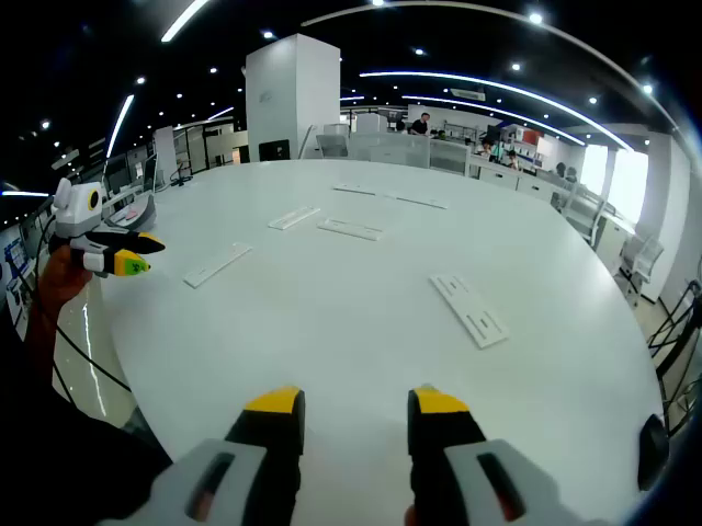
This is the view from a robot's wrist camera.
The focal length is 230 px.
Operator: From where this photo was taken, how far away is the surface at (267, 380)? (Unit: cm)
Robot: 14.8 cm
Operator: What's the distance from my viewpoint to the surface at (194, 334)? (Unit: cm)
Robot: 17.7 cm
Operator: How much more distant than the surface at (393, 228) is the surface at (176, 164)? (Unit: cm)
Robot: 357.5 cm
